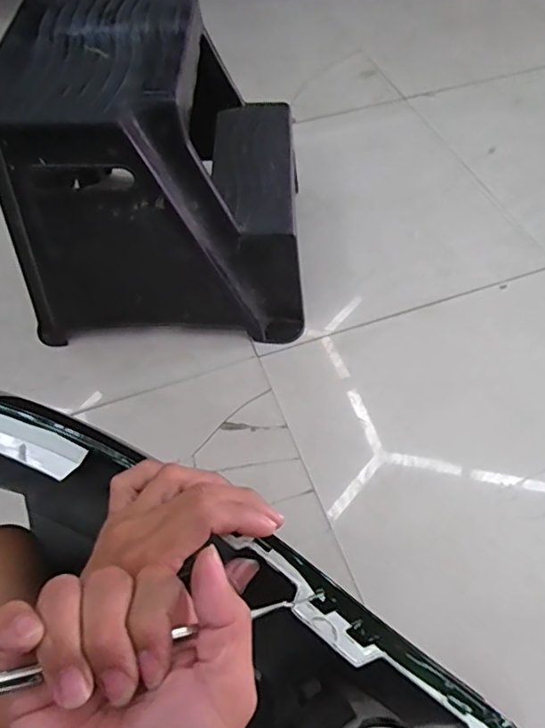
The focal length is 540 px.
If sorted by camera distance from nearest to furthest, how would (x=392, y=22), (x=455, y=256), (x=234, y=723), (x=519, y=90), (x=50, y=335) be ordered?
(x=234, y=723) → (x=50, y=335) → (x=455, y=256) → (x=519, y=90) → (x=392, y=22)

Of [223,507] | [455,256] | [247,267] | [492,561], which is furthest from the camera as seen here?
[455,256]

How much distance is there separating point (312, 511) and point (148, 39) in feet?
2.221

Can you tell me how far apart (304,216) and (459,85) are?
687mm

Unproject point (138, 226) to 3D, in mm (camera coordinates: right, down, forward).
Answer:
(-184, -189, 740)

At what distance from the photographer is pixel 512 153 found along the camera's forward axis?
1.210 metres

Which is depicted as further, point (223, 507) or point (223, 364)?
point (223, 364)

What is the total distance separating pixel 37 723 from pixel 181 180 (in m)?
0.634

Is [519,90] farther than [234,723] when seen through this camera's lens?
Yes

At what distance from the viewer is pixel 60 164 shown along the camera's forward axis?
65.2 centimetres

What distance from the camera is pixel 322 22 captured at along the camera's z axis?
5.078 feet

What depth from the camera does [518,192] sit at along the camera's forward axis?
1145mm

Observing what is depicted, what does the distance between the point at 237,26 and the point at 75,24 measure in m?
0.912

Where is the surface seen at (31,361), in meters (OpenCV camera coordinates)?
(-0.393, -0.004, 0.886)

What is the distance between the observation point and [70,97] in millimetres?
634

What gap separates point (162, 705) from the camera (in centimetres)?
20.3

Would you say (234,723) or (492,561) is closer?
(234,723)

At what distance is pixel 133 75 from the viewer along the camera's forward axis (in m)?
0.656

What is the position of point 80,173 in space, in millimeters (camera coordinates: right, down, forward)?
(-235, -233, 657)

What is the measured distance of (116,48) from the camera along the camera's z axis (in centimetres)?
69.5

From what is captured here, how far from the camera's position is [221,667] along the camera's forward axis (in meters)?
0.212

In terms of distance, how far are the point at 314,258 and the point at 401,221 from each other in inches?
8.84

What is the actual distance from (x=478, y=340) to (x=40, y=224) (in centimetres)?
72.1
